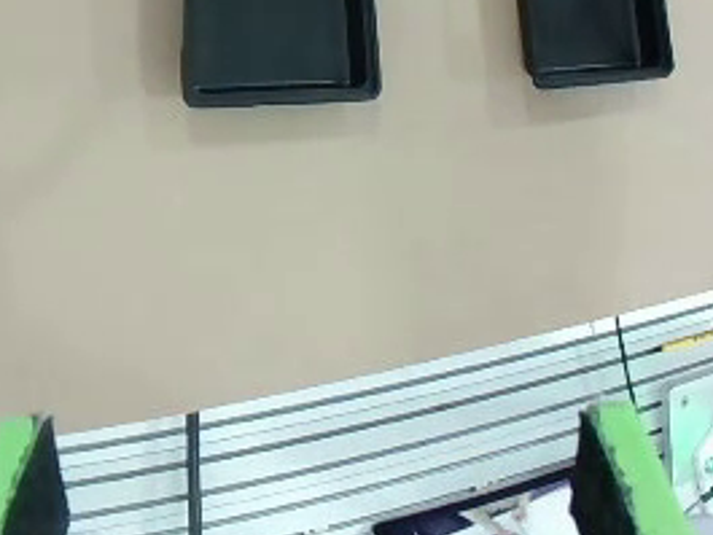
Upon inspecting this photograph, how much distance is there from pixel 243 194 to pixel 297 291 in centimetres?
7.9

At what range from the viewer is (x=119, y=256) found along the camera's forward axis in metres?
0.634

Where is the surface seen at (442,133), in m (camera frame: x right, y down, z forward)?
(0.064, -0.099, 0.711)

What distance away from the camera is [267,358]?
0.679 m

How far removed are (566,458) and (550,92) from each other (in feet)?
1.297

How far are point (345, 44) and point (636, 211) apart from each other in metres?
0.289

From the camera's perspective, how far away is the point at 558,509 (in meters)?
0.903

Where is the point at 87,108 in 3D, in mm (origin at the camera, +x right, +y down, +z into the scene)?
(-177, -102, 614)

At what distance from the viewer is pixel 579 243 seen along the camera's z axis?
766 millimetres

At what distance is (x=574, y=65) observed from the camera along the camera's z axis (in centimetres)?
74.6

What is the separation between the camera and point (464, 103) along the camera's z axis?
28.13 inches

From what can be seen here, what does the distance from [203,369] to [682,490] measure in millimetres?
586

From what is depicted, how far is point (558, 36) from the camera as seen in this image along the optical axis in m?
0.739

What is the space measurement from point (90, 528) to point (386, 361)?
297mm

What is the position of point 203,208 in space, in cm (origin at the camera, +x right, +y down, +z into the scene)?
(-10.4, -3.9, 65.1)

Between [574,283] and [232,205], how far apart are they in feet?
0.944

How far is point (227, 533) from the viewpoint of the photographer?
2.730 ft

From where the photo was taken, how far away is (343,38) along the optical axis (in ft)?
2.200
